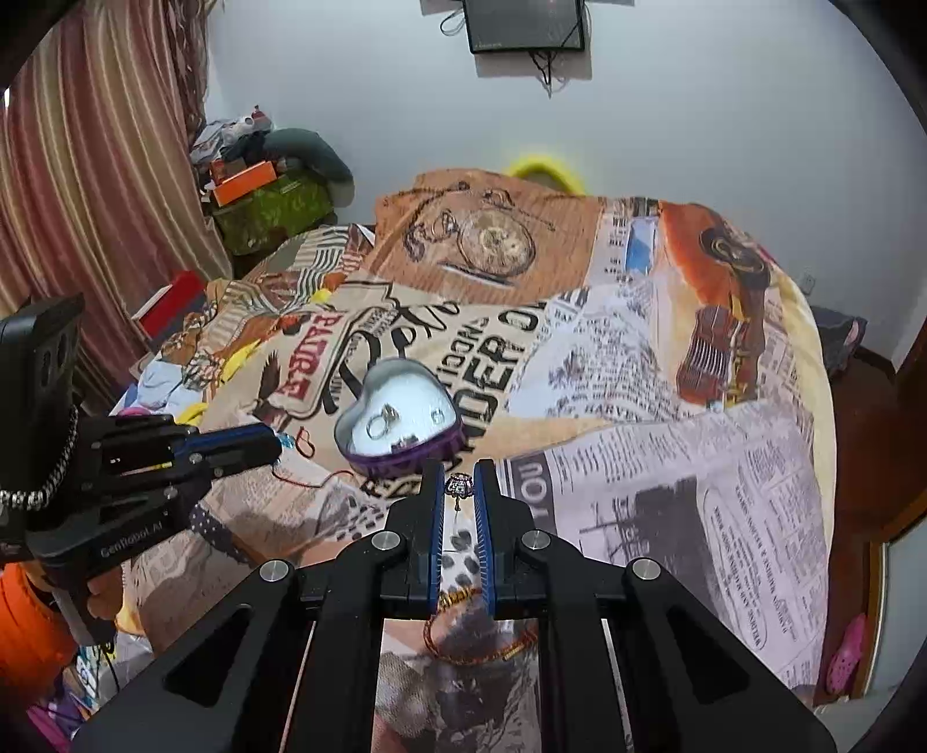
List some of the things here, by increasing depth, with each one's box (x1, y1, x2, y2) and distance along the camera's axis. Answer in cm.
silver ring: [366, 404, 400, 440]; 28.6 cm
heart-shaped tin box: [334, 358, 465, 478]; 28.7 cm
yellow round object: [220, 340, 260, 383]; 46.9 cm
red box: [132, 271, 205, 341]; 89.5 cm
yellow round object: [507, 155, 586, 195]; 113.2 cm
orange box: [213, 161, 277, 207]; 114.2 cm
green storage box: [213, 171, 333, 256]; 127.7 cm

